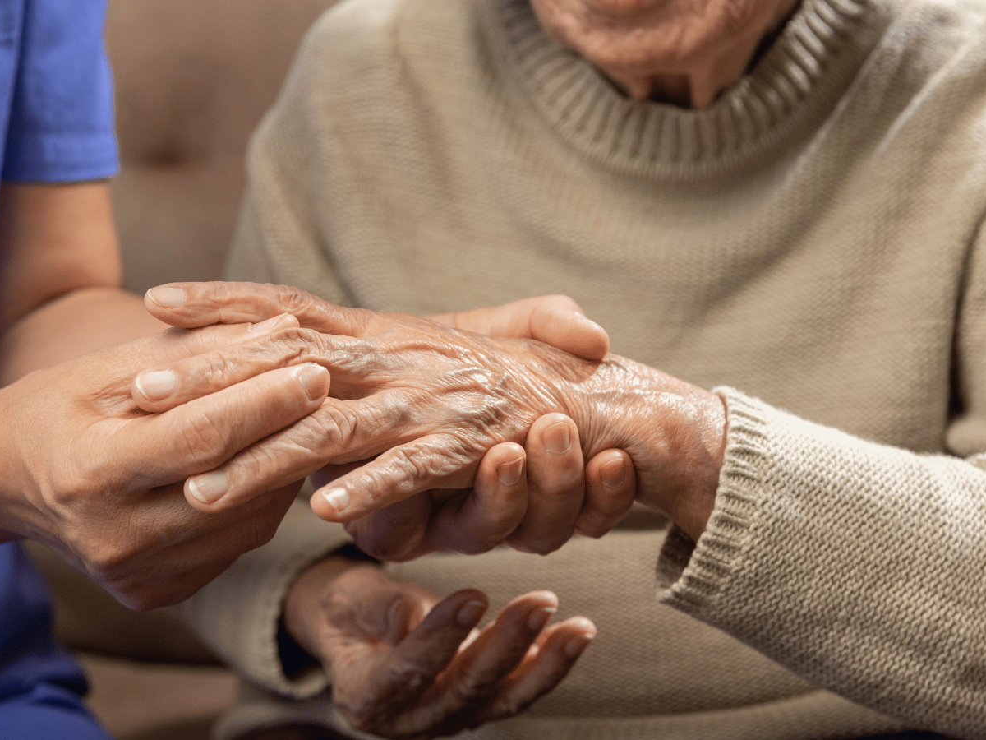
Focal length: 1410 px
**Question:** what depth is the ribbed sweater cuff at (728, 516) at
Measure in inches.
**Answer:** Its depth is about 22.6 inches.

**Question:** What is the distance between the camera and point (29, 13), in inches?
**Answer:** Its depth is about 26.7 inches.

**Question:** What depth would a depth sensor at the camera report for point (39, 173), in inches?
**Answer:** Its depth is about 27.6 inches.

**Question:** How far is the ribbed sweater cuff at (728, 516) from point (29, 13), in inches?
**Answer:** It comes to 15.7 inches.

